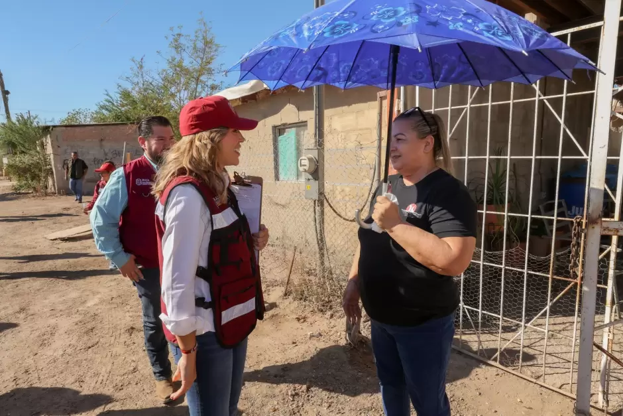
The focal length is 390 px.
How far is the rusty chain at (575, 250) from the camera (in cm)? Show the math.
Edges: (578, 215), (573, 278)
True span: about 37.9 cm
Span in the image = sqrt((578 - 573)^2 + (278 - 215)^2) = 63 px
Depth = focal length * true span / span in the image = 390 * 37.9 / 63 = 234.6 cm
